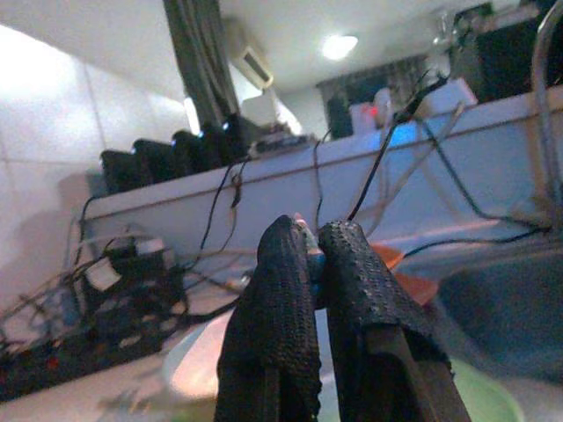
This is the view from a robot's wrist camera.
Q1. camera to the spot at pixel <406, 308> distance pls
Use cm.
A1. 6.4 cm

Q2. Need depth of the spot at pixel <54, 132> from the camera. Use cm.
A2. 75.3 cm

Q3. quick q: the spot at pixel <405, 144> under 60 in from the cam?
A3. yes

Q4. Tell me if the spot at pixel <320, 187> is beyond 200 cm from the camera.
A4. no

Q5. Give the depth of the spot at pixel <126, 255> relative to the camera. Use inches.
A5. 25.7 in

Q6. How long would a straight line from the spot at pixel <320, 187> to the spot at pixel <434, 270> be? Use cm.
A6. 23.6 cm

